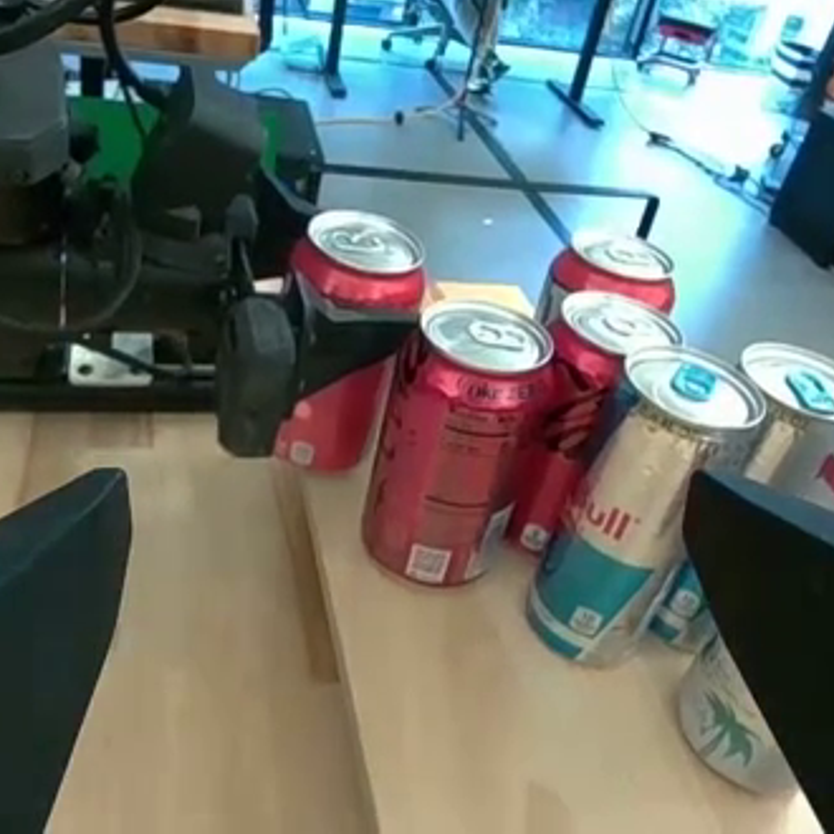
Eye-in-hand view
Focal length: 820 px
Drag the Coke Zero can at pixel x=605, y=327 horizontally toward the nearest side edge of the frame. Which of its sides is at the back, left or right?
left

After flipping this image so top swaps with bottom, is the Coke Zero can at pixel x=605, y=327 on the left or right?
right

